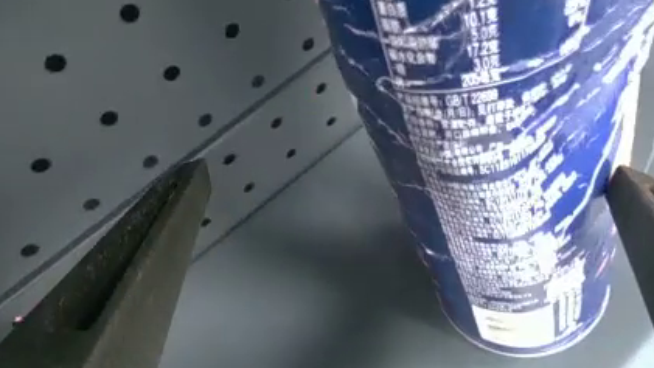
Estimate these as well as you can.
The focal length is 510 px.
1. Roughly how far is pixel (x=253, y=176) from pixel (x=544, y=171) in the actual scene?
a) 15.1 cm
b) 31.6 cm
a)
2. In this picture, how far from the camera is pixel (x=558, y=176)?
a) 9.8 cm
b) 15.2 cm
a)
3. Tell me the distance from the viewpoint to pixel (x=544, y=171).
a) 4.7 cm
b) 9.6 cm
b)
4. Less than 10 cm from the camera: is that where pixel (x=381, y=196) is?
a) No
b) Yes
a)
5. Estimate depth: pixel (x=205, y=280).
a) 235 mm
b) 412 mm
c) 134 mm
a)
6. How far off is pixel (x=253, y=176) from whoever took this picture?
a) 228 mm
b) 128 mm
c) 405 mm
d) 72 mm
a)
